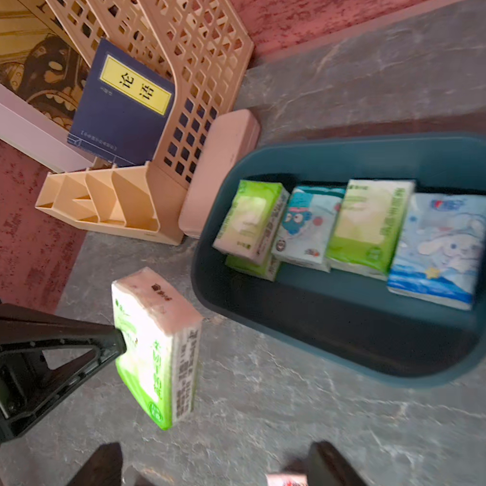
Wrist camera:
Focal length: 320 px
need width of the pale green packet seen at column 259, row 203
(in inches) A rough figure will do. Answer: Close to 2in.
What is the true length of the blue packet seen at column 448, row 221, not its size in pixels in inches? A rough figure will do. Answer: Roughly 3in.
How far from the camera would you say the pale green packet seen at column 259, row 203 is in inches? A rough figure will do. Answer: Roughly 12in from the viewpoint.
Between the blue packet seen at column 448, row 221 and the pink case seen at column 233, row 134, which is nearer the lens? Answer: The nearer one is the blue packet.
